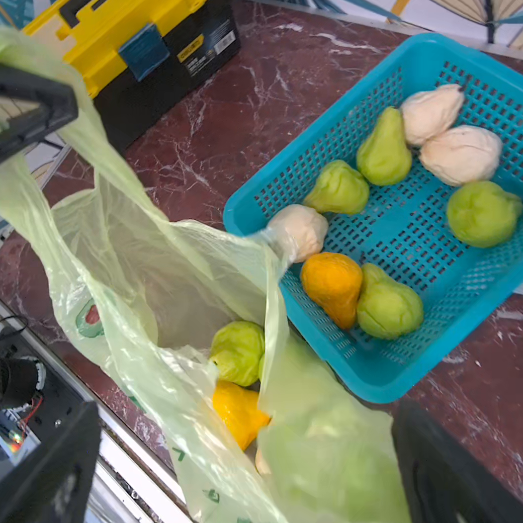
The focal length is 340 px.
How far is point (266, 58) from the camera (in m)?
0.619
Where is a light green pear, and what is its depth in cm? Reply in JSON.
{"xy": [384, 157], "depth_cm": 43.0}
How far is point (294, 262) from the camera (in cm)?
44.0
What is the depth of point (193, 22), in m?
0.533
